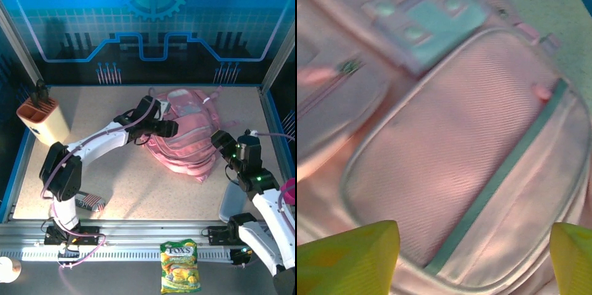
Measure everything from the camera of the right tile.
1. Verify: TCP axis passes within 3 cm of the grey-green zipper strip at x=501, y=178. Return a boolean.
False
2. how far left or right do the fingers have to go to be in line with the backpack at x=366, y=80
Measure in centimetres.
About 8.9 cm left, I think.
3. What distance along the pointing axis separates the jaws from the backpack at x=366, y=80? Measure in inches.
About 5.1 in.
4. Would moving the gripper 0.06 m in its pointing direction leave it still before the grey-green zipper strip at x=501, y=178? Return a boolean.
True
